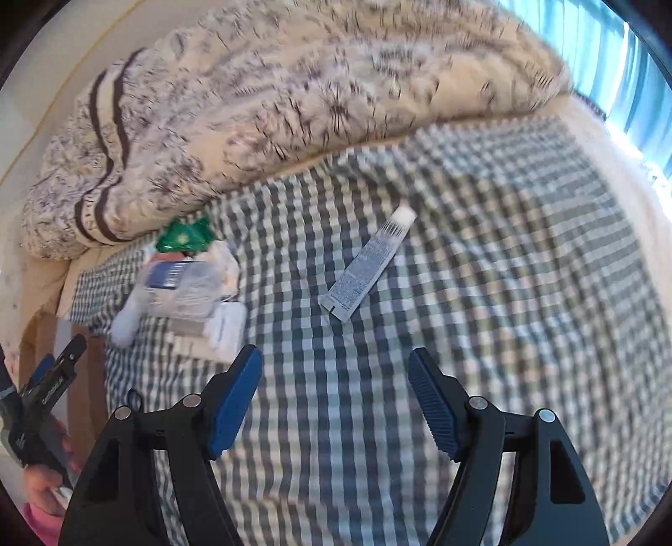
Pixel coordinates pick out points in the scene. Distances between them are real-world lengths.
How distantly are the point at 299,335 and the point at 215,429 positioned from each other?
164 mm

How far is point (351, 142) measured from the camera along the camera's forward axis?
0.29 metres

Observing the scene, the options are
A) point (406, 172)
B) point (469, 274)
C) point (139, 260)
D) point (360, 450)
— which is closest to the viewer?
point (360, 450)

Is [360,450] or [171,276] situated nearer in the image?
[360,450]

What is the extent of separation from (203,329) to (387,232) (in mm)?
208

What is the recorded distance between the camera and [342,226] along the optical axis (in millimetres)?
256

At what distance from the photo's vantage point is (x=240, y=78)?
1.013 ft

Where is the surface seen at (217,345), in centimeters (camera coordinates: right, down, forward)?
(-11.8, 6.3, 23.4)

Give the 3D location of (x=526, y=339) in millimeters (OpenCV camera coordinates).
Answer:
(153, 46, 164)

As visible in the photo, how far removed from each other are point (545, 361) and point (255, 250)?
308mm

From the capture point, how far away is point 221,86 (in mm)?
333

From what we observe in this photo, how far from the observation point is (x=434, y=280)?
0.21 m

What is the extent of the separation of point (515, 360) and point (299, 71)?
43.2cm

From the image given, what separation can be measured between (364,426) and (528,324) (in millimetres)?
158

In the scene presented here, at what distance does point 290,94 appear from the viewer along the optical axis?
25.9cm

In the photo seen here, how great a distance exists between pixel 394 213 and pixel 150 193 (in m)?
0.37

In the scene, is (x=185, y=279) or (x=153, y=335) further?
(x=153, y=335)

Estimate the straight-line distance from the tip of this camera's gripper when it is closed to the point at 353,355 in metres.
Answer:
0.08

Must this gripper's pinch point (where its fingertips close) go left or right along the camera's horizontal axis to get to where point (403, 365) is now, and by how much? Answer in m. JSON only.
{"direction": "right", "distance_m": 0.052}

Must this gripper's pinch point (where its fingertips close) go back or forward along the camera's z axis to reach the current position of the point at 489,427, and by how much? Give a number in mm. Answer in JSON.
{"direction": "back", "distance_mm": 70}

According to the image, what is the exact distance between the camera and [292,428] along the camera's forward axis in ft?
0.63

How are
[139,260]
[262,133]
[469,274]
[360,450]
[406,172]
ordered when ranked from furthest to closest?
[139,260] > [262,133] > [406,172] > [469,274] > [360,450]

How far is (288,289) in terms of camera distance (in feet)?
0.82

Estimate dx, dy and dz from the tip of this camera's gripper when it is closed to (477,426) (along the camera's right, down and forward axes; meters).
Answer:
(0.042, 0.008, -0.068)

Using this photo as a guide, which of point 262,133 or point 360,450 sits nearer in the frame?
point 360,450

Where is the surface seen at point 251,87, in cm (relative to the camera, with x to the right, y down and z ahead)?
(-12.5, -28.7, 28.8)

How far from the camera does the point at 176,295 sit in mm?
206
